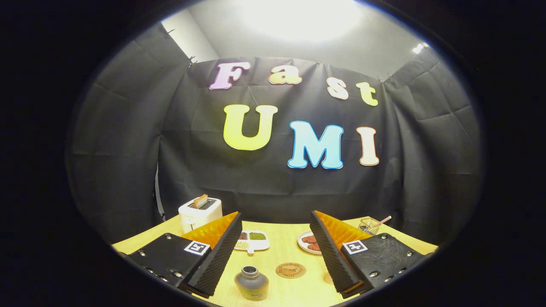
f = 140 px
Prompt: How far does the surface at (358, 167) lie from the point of view of this shot?
a. 396 mm
b. 1365 mm
c. 213 mm
d. 735 mm
Response: d.

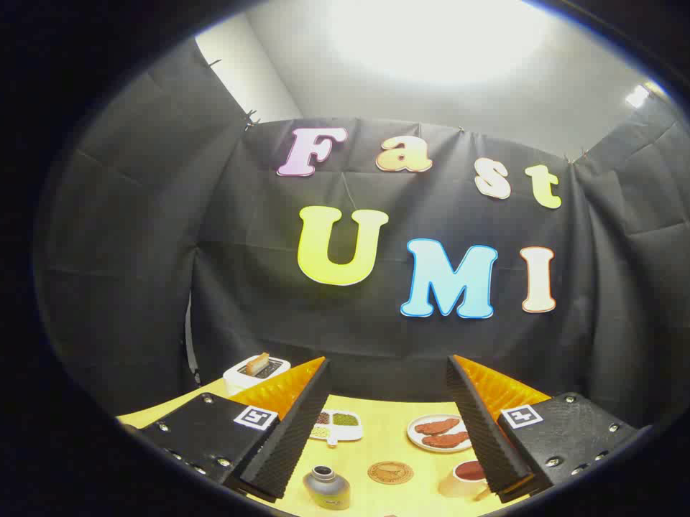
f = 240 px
Prompt: How far does the surface at (411, 113) lie from the point of view of this shot?
a. 3347 mm
b. 1582 mm
Response: b.

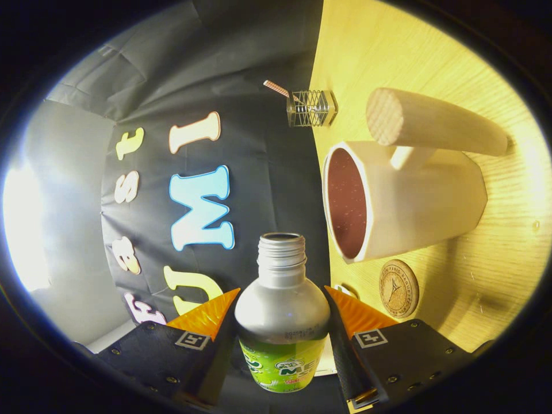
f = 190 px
Prompt: How far does the surface at (261, 307) lie from the point of view of this shot?
a. 91 mm
b. 176 mm
Response: a.

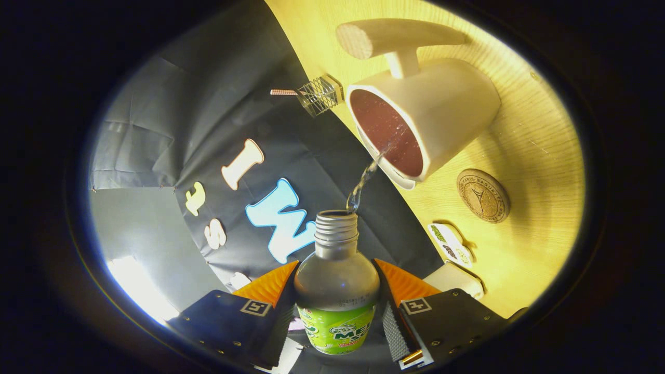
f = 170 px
Prompt: How far does the surface at (338, 237) lie from the point of view of this shot?
a. 153 mm
b. 99 mm
Response: b.

